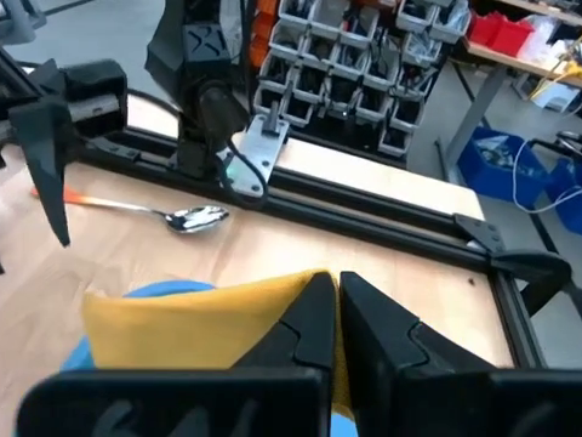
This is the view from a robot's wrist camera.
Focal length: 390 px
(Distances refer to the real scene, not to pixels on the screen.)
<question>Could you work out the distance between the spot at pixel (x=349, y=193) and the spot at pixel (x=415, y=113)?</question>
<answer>About 168.0 cm apart.</answer>
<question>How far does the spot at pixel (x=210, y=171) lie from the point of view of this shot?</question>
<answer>It's roughly 44.1 cm from the lens.</answer>
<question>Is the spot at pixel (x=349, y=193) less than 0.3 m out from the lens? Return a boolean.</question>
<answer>False</answer>
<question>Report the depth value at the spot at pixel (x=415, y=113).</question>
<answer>Its depth is about 198.6 cm.</answer>
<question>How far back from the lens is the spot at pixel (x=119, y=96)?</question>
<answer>It's about 26.6 cm away.</answer>
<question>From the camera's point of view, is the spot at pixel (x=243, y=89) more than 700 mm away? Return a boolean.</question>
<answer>False</answer>
